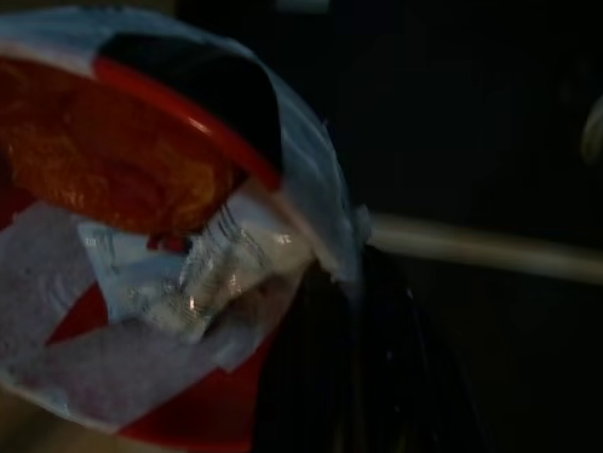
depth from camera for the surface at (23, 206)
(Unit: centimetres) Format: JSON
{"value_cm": 12.9}
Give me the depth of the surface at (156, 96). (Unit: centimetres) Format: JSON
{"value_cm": 6.2}
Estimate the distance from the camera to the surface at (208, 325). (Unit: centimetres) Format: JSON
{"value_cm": 12.8}
